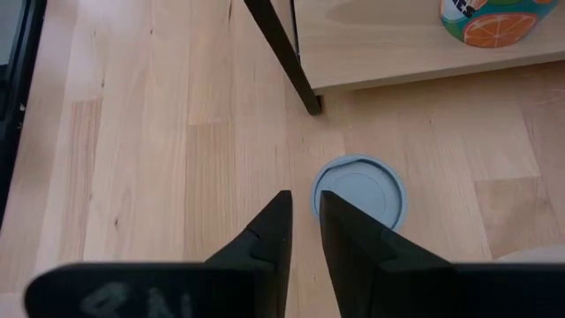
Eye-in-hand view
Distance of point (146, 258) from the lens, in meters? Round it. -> Close to 0.24 m.
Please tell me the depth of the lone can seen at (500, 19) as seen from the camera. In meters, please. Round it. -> Depth: 0.18 m.
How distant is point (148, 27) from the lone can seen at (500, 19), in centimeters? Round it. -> Around 31 cm.
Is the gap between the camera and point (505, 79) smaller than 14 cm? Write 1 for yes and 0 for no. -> 0
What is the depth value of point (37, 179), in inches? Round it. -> Around 11 in.
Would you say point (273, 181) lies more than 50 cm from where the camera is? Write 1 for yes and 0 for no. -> 0
